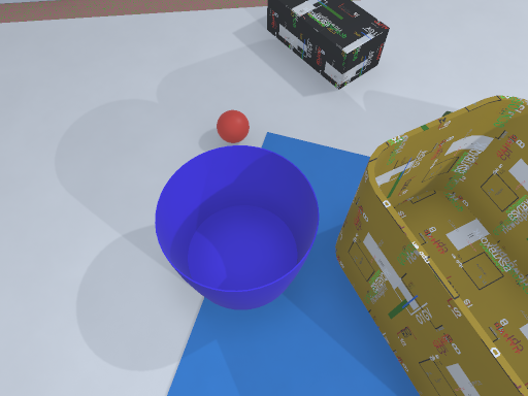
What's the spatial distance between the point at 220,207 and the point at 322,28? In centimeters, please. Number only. 26.6
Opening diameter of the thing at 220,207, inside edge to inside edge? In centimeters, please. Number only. 13.5
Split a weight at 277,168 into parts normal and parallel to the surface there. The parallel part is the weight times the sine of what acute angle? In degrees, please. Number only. 86
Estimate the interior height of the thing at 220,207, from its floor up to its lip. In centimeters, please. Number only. 9.7
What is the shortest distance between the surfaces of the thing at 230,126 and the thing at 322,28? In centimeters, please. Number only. 13.8
